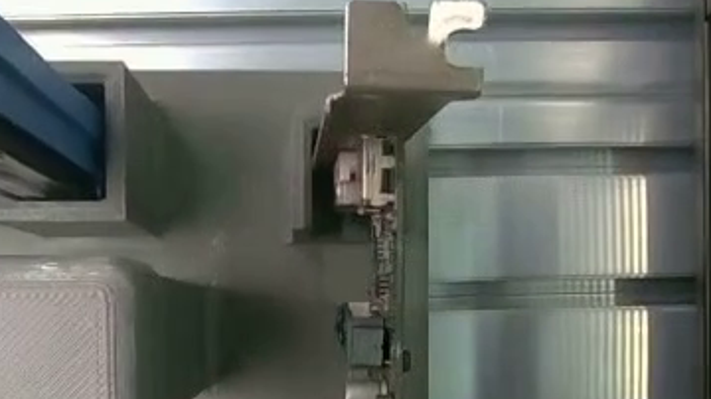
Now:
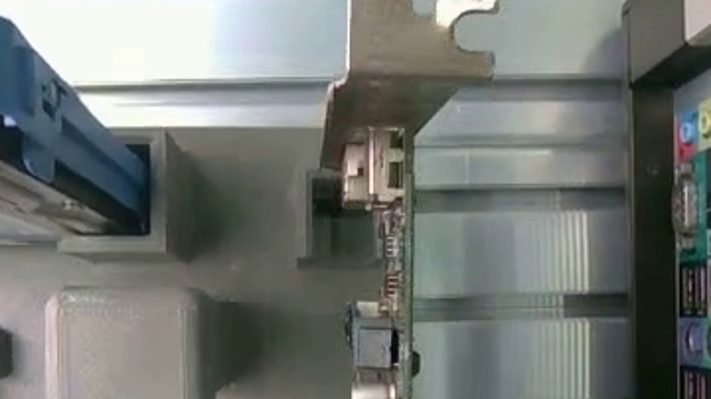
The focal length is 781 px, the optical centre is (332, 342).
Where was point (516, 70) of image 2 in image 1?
[558, 2]
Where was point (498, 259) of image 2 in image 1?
[538, 234]
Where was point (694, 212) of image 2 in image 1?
out of view
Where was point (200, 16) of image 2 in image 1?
out of view
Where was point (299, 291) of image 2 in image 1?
[295, 273]
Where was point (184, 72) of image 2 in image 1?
[154, 3]
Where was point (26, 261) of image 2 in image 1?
out of view
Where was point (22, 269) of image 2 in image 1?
out of view
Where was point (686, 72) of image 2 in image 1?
out of view
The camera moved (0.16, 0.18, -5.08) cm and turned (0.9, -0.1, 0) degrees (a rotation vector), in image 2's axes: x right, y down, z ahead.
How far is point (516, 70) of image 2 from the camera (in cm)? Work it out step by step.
Same point in image 1: (558, 2)
Lens distortion: small
With the camera's turn undone = (558, 2) rotated by (-0.9, 0.1, 0) degrees = (558, 16)
Parallax in y = 16 - 70 = -54 px
Pixels from centre = 16 - 342 = -326 px
Depth = (focal length × move down - pixels from centre × move ahead) / parallax = (781 × 0.18 - (-326) × (-5.08)) / (-54) = (140.58 - 1656.08) / (-54) = -1515.5 / (-54) = 28.1 cm
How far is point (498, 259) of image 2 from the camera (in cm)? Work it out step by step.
Same point in image 1: (538, 234)
Lens distortion: small
With the camera's turn undone = (538, 234) rotated by (-0.9, 0.1, 0) degrees = (539, 246)
Parallax in x = 539 - 498 = 41 px
Pixels from centre = 539 - 332 = 207 px
Depth = (focal length × move right - pixels from centre × move ahead) / parallax = (781 × 0.16 - 207 × (-5.08)) / 41 = (124.96 - (-1051.56)) / 41 = 1176.52 / 41 = 28.7 cm
